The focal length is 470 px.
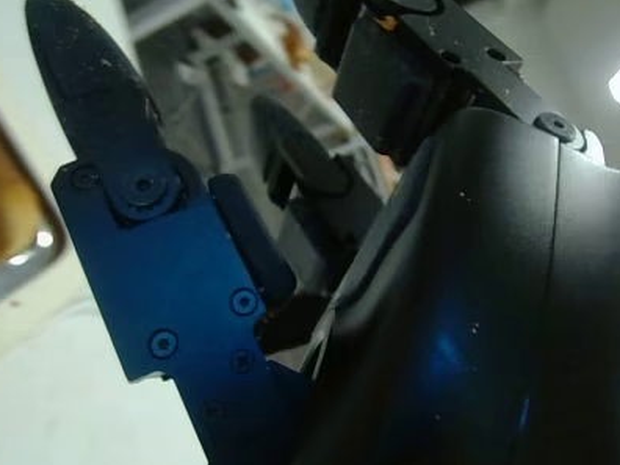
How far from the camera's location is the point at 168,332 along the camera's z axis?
72 mm

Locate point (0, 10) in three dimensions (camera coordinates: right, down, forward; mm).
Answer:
(-318, -229, 474)

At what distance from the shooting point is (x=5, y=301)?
183mm

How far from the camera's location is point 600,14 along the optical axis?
349.8 centimetres

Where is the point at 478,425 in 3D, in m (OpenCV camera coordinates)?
(0.019, 0.022, 0.055)

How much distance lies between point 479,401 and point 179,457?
0.51m

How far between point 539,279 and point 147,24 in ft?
5.22

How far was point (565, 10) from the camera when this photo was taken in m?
3.80

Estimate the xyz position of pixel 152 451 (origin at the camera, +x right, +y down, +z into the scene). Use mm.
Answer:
(-151, 210, 458)

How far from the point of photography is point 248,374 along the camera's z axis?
0.07 meters

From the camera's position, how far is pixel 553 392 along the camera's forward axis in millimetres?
57

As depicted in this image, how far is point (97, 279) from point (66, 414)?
376 millimetres

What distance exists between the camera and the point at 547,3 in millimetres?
3985

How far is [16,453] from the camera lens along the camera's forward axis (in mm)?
336

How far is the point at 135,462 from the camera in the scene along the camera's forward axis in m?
0.43

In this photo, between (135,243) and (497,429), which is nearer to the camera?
(497,429)

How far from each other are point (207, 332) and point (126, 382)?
43.1 centimetres

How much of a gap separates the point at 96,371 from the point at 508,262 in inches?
17.27

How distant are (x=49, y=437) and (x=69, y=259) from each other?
0.22 meters
